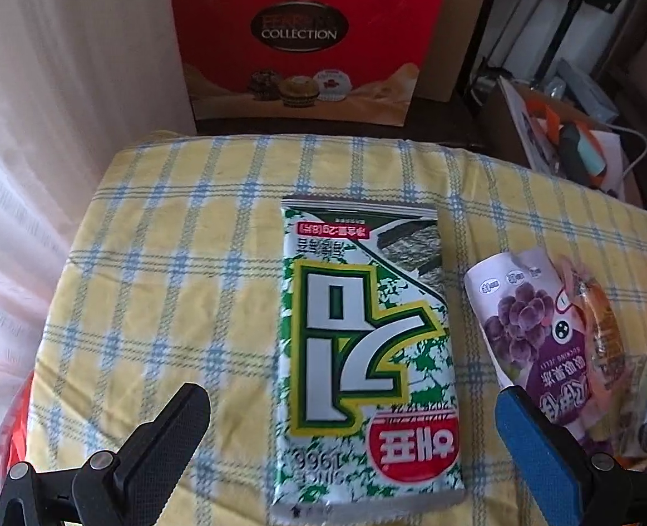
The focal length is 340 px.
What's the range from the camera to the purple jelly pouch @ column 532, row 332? About 12.8 cm
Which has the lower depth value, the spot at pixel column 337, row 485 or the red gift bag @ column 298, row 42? The spot at pixel column 337, row 485
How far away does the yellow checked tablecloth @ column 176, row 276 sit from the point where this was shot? About 16.0 cm
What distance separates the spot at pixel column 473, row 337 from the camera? About 14.8 cm
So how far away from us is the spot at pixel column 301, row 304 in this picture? About 13.5 cm
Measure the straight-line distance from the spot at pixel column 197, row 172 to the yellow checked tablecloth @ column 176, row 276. About 6.9 cm
